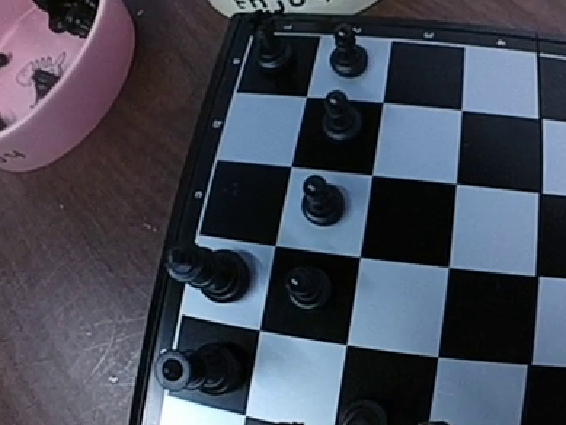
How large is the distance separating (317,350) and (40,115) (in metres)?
0.160

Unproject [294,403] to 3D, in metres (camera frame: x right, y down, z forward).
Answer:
(0.003, 0.067, 0.164)

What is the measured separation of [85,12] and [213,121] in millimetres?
113

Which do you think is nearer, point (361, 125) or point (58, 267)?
point (361, 125)

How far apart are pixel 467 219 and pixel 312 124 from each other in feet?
0.234

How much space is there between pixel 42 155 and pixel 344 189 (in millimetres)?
157

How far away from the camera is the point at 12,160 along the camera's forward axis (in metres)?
0.229

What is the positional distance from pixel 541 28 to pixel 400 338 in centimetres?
16.0

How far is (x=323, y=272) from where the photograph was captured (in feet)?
0.561

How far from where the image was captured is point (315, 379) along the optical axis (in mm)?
165

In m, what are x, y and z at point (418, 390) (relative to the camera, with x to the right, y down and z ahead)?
(0.044, 0.061, 0.156)

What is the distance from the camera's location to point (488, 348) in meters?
0.154

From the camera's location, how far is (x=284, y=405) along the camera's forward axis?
0.541 feet

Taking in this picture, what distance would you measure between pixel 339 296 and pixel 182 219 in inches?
2.76

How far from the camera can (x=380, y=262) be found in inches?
6.77

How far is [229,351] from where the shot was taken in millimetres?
171

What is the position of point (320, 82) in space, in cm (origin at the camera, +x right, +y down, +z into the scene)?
(1.5, -5.4, 20.0)

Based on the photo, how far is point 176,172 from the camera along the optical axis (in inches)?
8.77

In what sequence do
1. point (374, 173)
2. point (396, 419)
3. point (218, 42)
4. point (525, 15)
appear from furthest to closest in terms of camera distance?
point (218, 42) → point (525, 15) → point (374, 173) → point (396, 419)

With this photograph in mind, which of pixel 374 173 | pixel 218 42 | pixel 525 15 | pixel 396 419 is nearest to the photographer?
pixel 396 419

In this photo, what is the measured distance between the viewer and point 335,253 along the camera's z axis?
0.580 feet

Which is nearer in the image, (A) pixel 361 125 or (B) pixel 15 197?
(A) pixel 361 125

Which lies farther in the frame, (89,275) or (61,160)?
(61,160)
